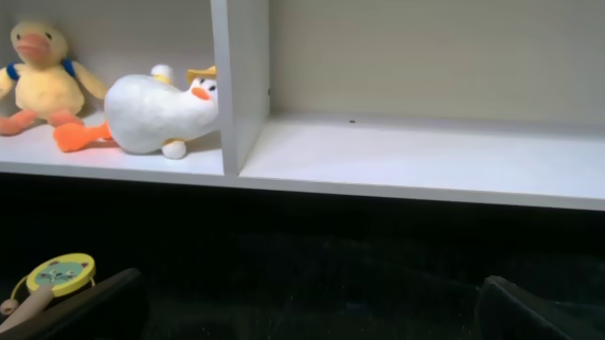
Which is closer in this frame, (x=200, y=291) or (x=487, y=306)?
(x=487, y=306)

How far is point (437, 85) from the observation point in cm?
44.8

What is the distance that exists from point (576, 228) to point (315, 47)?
1.256ft

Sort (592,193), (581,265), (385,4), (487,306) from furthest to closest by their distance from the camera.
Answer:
(385,4) → (581,265) → (592,193) → (487,306)

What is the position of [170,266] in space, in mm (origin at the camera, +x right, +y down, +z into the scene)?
(-129, 94, 341)

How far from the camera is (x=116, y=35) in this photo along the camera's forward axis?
434 mm

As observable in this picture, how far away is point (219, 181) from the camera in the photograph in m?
0.311

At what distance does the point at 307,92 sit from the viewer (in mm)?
468

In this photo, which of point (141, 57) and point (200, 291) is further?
point (141, 57)

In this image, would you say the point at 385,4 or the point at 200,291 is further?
the point at 385,4

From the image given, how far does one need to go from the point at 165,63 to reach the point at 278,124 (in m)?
0.163

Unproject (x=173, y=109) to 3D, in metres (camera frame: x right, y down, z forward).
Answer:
(-0.116, -0.054, 0.315)

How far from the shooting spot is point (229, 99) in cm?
28.3

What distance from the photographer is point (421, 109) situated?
0.466 metres

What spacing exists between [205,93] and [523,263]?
14.01 inches

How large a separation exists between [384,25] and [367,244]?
265 mm

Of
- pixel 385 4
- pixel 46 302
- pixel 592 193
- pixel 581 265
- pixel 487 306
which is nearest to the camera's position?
pixel 487 306

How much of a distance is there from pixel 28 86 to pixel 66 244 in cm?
17.8

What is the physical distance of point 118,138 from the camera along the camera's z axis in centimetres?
33.4

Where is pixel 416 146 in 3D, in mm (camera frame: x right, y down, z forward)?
(129, -26, 386)

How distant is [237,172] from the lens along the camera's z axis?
0.306 m

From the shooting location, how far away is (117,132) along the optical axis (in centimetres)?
32.9

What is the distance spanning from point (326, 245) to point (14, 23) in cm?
45.8
